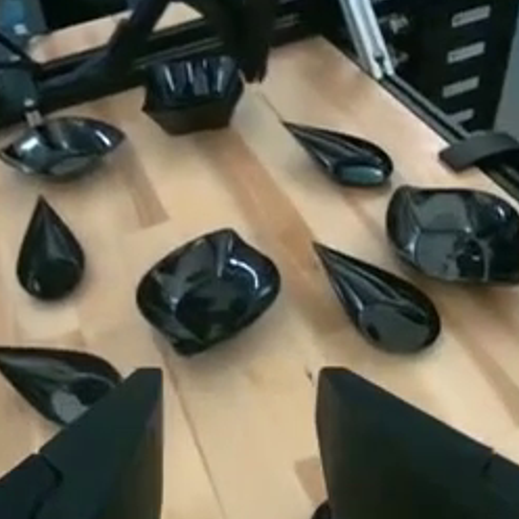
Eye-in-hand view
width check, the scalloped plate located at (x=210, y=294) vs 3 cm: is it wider yes
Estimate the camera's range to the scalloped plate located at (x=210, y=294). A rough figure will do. Its depth is about 42 cm.
